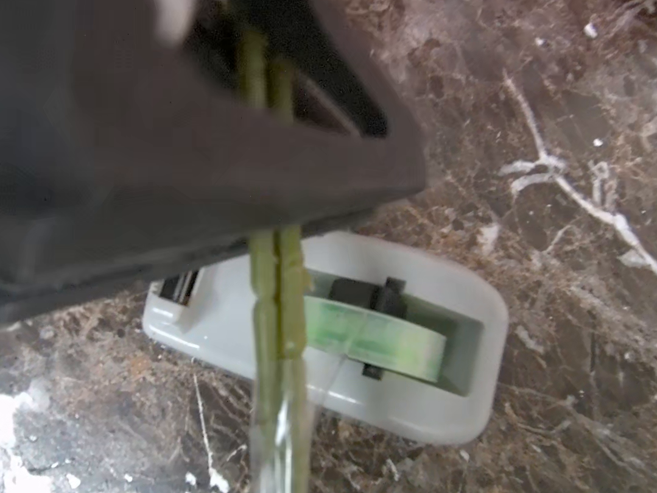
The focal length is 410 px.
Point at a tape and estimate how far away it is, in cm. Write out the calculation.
Position in the image: (347, 329)
Edges: (364, 362), (379, 312)
Apparent size = sqrt((379 - 364)**2 + (362 - 312)**2) = 52 px
Physical size ~ 1.3 cm
Distance from the camera = focal length * physical size / apparent size = 410 * 1.3 / 52 = 10.2 cm
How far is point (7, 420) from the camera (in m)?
0.149
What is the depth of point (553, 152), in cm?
19.7
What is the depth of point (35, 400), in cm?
15.1
